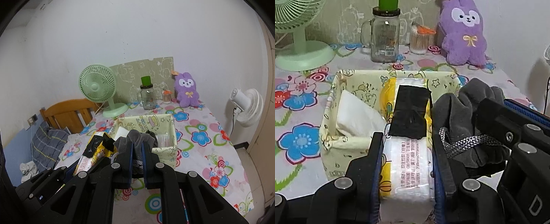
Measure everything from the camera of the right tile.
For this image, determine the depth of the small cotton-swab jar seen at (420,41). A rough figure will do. 64 cm
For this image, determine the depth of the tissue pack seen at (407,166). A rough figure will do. 10 cm
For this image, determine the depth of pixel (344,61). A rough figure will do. 59 cm
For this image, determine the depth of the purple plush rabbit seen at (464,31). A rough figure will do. 60 cm
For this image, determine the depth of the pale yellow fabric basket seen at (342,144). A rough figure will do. 23 cm
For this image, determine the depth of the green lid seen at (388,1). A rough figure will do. 51 cm
